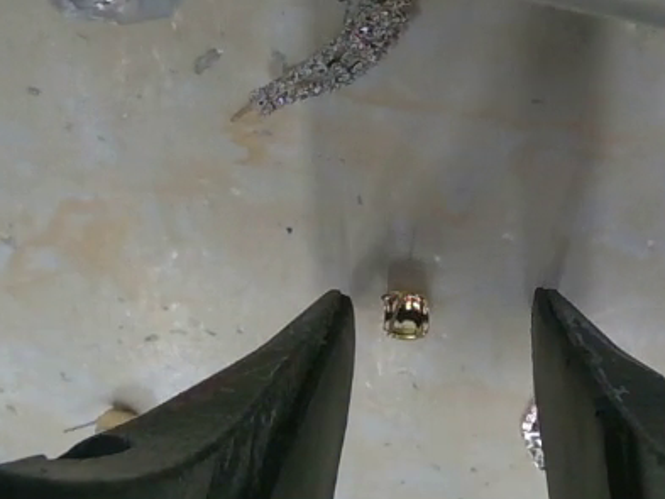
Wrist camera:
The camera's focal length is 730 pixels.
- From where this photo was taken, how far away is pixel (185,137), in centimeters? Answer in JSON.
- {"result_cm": 14.2}
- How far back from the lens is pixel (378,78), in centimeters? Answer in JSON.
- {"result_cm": 12.6}
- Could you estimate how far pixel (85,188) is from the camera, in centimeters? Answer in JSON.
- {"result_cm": 15.5}
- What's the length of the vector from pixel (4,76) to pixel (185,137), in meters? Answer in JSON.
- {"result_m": 0.034}
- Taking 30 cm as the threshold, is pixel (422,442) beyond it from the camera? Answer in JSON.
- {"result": false}
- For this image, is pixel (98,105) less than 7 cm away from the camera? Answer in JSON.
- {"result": false}
